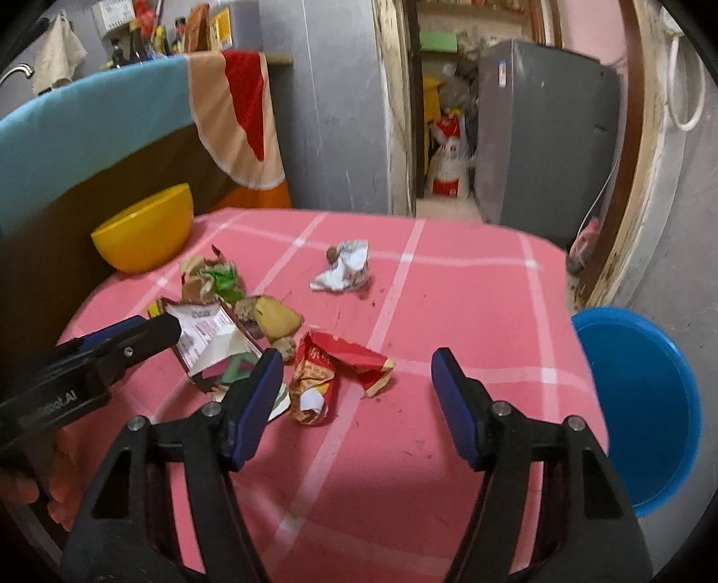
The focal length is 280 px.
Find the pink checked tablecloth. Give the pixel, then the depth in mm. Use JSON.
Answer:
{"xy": [449, 315], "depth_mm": 170}

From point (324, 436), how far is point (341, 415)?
0.56 inches

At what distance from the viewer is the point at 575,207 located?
791 mm

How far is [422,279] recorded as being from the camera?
202 millimetres

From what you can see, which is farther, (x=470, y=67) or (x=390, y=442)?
(x=470, y=67)

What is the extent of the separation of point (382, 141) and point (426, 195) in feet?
3.145

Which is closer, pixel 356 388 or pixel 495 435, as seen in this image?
pixel 495 435

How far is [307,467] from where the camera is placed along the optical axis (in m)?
0.105

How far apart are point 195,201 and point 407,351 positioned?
39.1cm

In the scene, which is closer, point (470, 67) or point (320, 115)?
point (320, 115)

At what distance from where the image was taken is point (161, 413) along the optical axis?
0.124 m

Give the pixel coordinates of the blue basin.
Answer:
[642, 403]

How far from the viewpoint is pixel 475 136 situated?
47.65 inches

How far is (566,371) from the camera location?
4.39 inches

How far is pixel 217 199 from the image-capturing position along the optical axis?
0.405 m

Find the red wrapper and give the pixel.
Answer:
(334, 372)

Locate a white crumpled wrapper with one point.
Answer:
(342, 271)

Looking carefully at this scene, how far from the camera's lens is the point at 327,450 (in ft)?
0.367

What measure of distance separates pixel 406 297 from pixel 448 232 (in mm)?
96

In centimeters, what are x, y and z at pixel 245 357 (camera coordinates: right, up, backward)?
(-6.2, -4.1, -14.4)

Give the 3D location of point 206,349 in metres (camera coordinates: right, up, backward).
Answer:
(-0.082, -0.036, -0.134)
